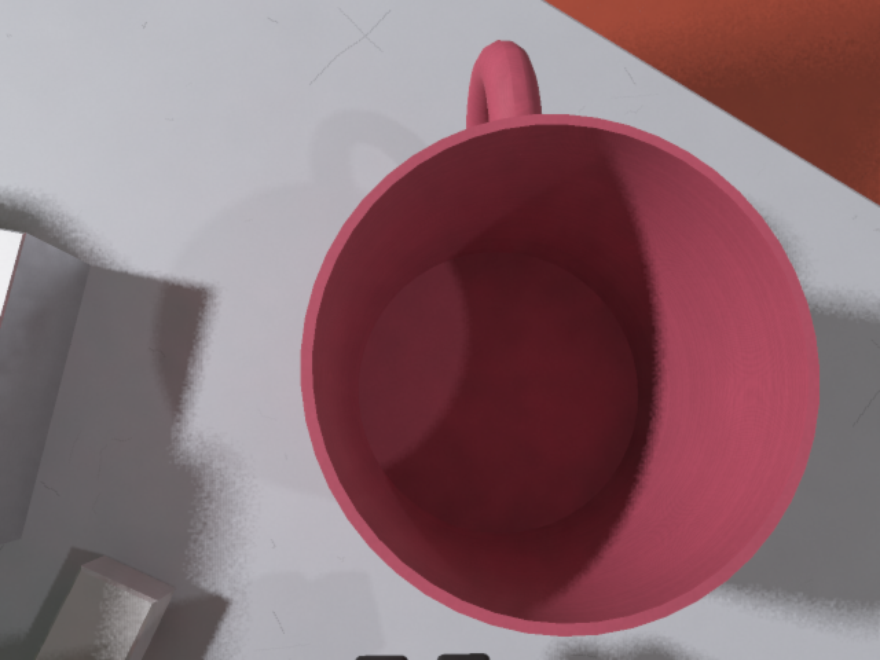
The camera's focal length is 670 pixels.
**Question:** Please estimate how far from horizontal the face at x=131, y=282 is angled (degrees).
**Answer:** Approximately 0°

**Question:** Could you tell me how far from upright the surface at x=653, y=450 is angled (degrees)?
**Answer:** Approximately 1°

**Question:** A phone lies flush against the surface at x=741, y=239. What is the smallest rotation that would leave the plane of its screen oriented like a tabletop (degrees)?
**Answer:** Approximately 90°

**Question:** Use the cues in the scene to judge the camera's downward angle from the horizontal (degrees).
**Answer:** Approximately 81°

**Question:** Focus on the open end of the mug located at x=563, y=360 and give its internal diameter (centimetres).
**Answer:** Approximately 7.9 centimetres

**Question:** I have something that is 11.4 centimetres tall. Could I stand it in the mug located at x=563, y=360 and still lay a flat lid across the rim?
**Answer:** No

